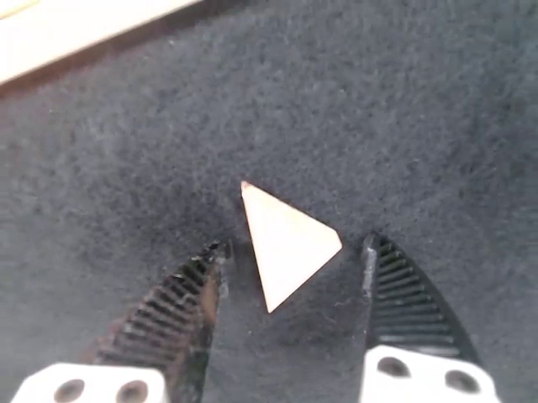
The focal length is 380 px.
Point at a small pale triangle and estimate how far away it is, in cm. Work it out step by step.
Location: (289, 243)
Edge pixels: (254, 247), (333, 229)
Size in the image = sqrt((333 - 254)**2 + (247 - 229)**2) = 81 px
Actual size ~ 2.5 cm
Depth = focal length * actual size / size in the image = 380 * 2.5 / 81 = 11.7 cm
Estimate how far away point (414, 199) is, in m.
0.110
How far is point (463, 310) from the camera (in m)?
0.130
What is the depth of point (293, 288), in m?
0.127
